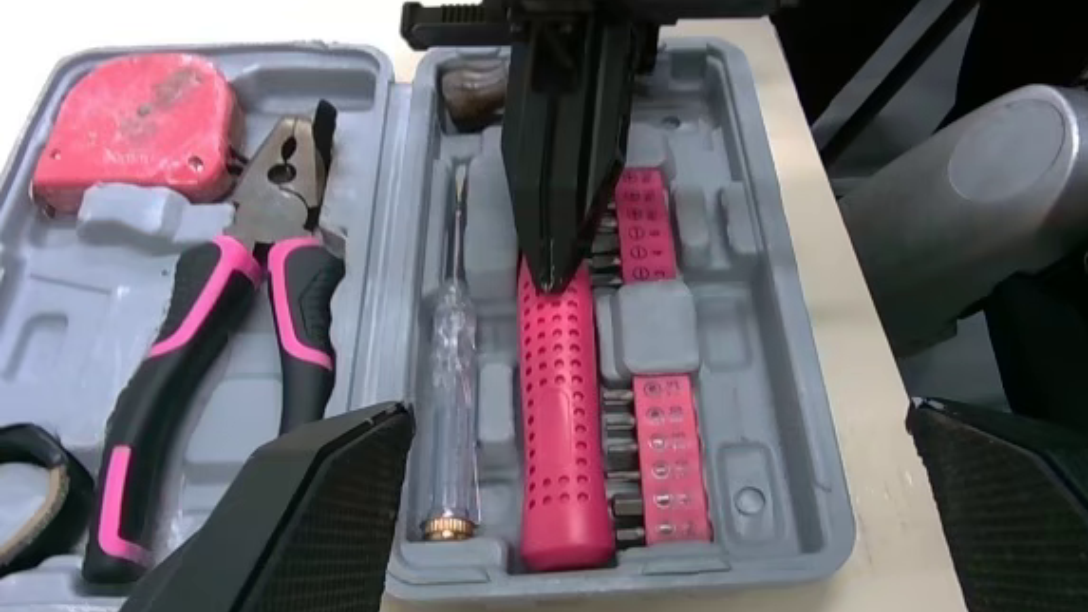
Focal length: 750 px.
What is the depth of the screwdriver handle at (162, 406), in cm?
20.5
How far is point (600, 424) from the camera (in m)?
0.200
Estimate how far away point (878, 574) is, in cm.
18.6
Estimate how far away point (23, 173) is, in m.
0.240
